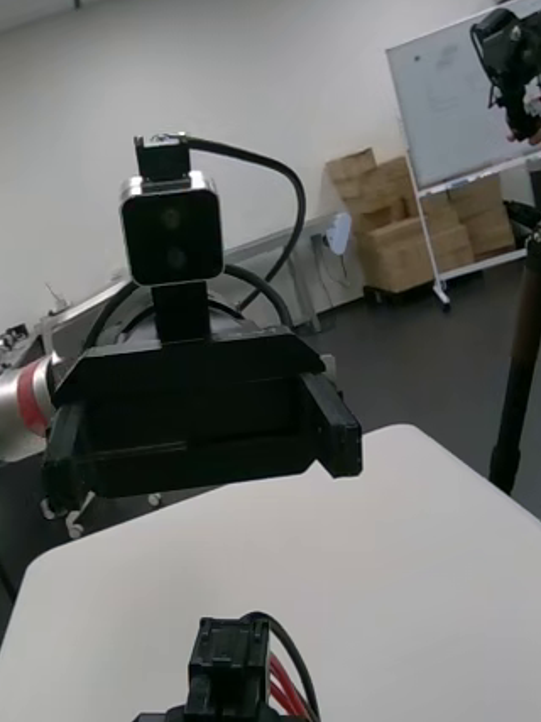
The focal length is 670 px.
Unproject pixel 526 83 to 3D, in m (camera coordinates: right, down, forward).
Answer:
(0.346, -0.374, 0.948)

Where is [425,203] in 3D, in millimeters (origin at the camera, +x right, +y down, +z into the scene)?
(1013, -1027, 4528)

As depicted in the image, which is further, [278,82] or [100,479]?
[278,82]

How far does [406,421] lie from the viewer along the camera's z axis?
2.989 metres

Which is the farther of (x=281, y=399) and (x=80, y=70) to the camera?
(x=80, y=70)

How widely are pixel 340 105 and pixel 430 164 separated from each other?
34.15 inches

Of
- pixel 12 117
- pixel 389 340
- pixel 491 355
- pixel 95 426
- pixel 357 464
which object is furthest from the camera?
pixel 12 117

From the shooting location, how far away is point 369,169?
4668 mm

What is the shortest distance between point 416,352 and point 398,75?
1.754 m

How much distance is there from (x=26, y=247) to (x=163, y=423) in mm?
4689

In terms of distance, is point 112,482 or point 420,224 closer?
point 112,482

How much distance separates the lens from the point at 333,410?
0.808 ft

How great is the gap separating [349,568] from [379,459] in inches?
11.76

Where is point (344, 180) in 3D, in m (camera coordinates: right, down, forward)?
(0.496, -1.224, 4.668)

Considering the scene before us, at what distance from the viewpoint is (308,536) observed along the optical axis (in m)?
0.921

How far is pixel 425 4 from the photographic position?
15.849ft

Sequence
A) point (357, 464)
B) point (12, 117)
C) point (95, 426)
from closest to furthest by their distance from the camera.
point (357, 464), point (95, 426), point (12, 117)

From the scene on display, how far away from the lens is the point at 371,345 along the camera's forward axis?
4.228 meters

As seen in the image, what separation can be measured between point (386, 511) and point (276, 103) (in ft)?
14.078

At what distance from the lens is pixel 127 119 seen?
15.070ft

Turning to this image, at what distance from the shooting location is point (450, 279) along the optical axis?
16.097ft

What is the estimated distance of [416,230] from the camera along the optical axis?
4.555 m

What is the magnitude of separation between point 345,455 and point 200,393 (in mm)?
79
